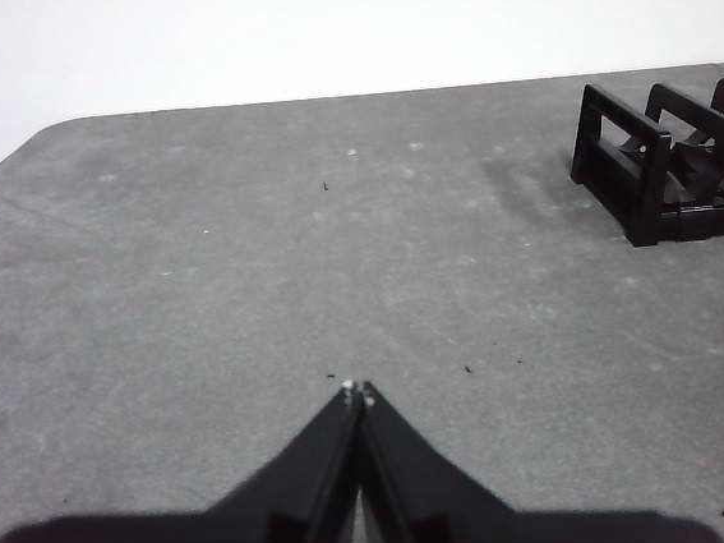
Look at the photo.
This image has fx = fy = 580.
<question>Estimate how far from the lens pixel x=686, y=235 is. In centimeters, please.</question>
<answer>Roughly 39.9 centimeters from the viewpoint.</answer>
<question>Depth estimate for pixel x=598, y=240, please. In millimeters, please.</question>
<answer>Depth: 411 millimeters.</answer>
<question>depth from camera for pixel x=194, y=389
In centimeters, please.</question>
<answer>I'd say 30.7 centimeters.</answer>
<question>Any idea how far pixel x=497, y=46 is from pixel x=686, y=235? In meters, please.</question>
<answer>Looks like 0.439 meters.</answer>
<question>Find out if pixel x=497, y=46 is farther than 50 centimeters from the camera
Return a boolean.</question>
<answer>true</answer>
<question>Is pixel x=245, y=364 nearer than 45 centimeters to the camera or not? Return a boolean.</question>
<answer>true</answer>
